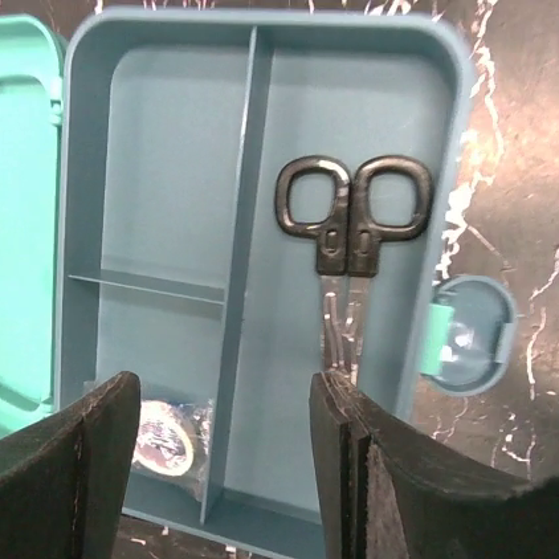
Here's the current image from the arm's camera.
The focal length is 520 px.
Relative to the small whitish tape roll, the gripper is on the right.
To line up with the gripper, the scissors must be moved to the left in this image.
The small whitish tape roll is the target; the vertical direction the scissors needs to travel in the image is down.
